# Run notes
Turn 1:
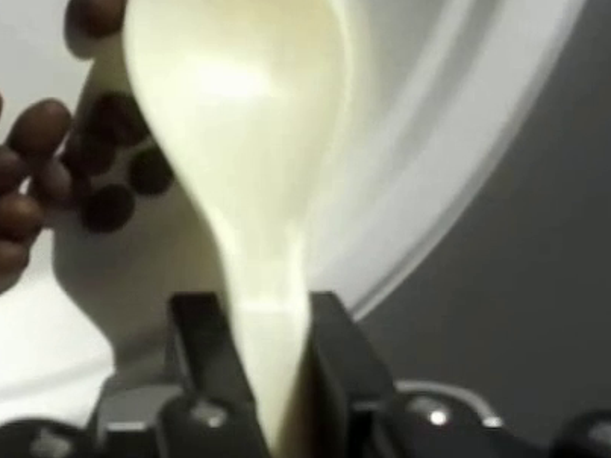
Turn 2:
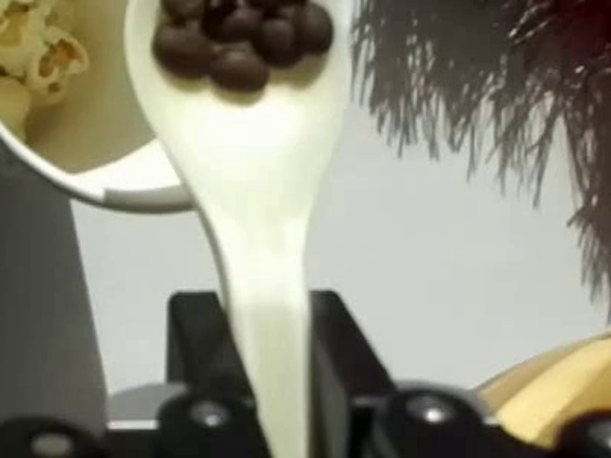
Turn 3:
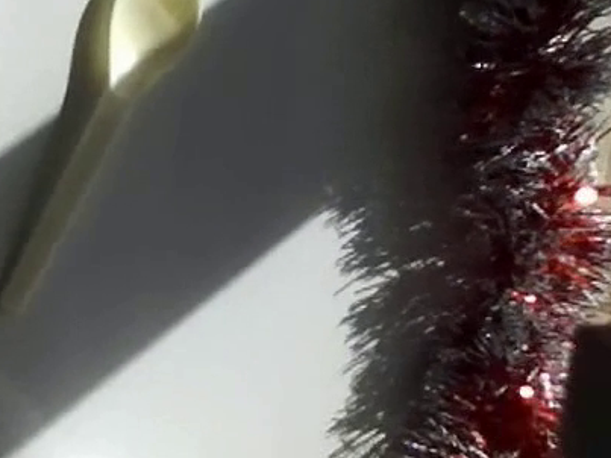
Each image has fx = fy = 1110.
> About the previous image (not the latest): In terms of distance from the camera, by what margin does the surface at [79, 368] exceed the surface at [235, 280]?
5.4 inches.
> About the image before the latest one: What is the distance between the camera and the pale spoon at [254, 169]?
6.7 inches.
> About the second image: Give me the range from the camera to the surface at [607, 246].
16.4 inches.
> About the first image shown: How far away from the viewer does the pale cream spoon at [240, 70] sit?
7.0 inches.
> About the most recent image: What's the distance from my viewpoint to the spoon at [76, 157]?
16.3 inches.
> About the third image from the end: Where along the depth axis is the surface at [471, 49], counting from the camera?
7.3 inches.
